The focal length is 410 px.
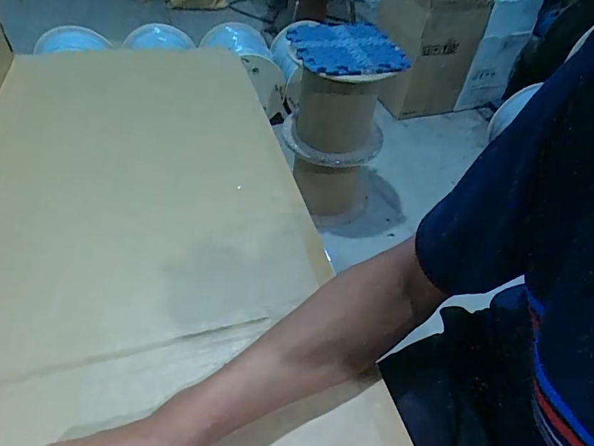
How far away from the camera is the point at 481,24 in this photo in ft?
6.771

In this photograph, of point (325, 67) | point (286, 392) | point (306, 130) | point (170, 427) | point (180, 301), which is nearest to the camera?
point (170, 427)

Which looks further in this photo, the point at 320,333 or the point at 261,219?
the point at 261,219

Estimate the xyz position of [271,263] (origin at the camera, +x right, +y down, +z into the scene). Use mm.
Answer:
(-29, 46, 476)

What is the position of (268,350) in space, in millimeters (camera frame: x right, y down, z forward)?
(-24, 105, 339)

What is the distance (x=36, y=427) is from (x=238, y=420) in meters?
0.181

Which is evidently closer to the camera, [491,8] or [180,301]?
[180,301]

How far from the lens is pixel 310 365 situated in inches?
13.42

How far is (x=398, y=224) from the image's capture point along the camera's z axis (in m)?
1.662

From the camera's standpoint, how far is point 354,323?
1.156ft

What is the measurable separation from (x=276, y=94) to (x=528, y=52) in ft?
4.500

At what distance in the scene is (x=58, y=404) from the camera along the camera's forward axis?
14.24 inches

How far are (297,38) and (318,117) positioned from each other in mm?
245

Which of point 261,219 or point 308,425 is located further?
point 261,219

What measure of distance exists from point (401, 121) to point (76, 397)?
6.609ft

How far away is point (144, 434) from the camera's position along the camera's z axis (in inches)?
11.16

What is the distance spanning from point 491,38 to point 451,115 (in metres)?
0.409

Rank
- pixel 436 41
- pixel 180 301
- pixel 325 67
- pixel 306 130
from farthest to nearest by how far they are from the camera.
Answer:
pixel 436 41 → pixel 306 130 → pixel 325 67 → pixel 180 301

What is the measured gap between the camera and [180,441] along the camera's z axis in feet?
0.949

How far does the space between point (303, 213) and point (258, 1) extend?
7.156 feet

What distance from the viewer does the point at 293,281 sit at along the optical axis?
18.25 inches

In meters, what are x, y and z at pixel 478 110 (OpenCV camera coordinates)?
(0.980, -0.604, 2.220)

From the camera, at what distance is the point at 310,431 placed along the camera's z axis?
353mm
